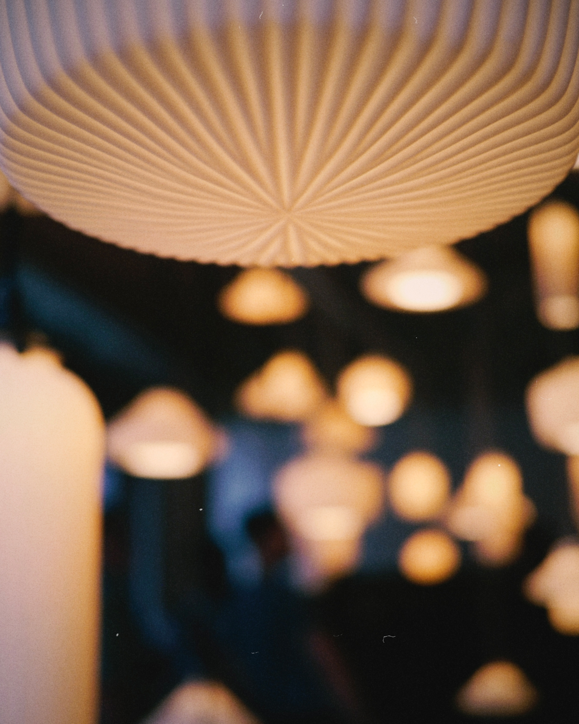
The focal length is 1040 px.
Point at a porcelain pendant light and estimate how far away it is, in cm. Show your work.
Location: (425, 281)
Endpoints: (360, 285), (484, 278)
Span in pixels = sqrt((484 - 360)^2 + (285 - 278)^2) = 124 px
Real span: about 25.0 cm
Depth = focal length * real span / span in pixels = 1040 * 25.0 / 124 = 209.7 cm
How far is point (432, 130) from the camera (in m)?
1.202
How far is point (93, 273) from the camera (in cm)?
203.3
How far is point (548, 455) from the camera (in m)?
1.971
